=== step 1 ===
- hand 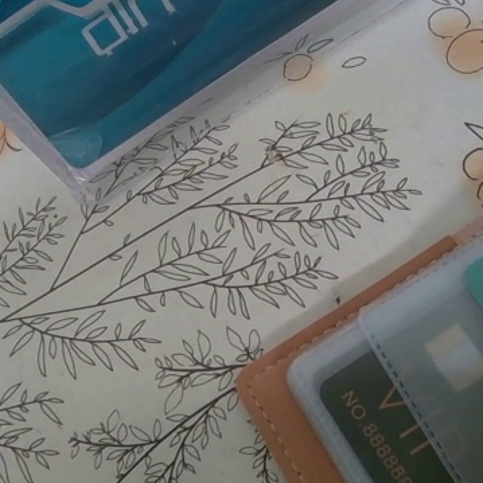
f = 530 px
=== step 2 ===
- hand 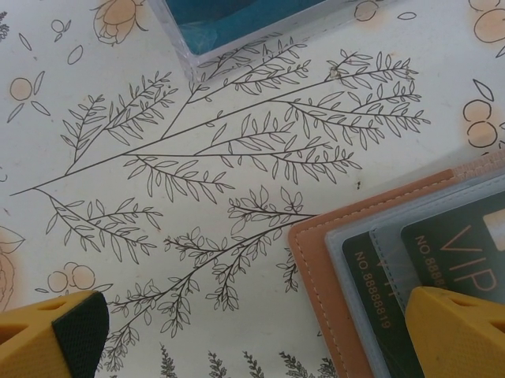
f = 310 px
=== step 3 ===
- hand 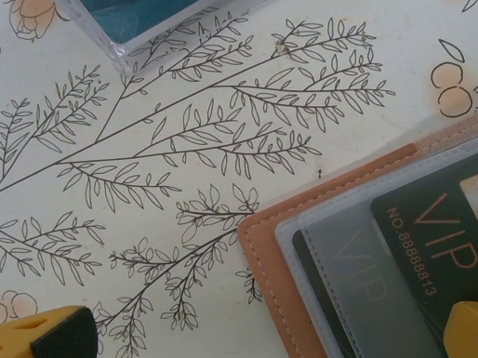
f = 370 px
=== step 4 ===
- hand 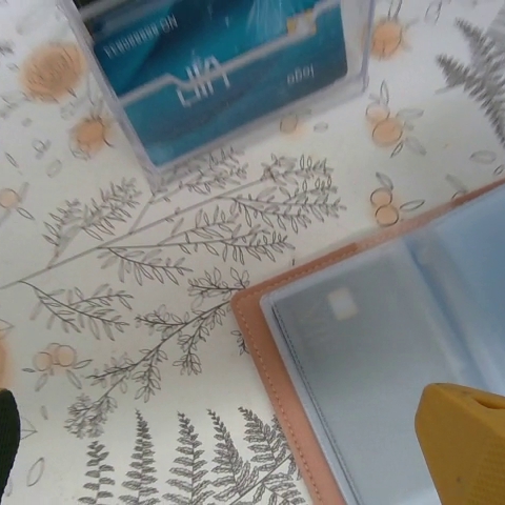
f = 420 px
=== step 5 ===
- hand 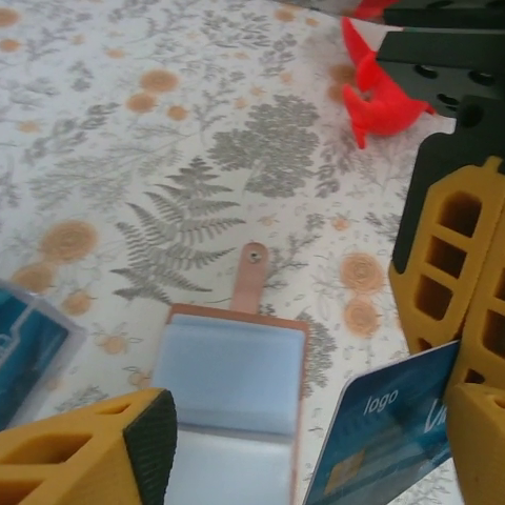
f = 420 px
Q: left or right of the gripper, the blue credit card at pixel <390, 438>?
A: right
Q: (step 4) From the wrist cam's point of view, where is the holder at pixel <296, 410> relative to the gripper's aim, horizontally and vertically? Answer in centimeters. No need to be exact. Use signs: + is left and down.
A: [-3, +5]
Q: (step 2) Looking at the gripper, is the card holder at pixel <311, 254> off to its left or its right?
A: right
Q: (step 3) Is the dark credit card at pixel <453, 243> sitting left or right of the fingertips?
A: right
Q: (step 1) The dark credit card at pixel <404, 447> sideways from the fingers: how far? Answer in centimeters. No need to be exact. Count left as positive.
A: -3
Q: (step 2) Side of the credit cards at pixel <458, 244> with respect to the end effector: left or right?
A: right
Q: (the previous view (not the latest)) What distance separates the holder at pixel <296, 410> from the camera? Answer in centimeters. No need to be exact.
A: 16
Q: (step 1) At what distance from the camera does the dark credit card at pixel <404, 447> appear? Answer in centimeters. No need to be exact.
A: 10
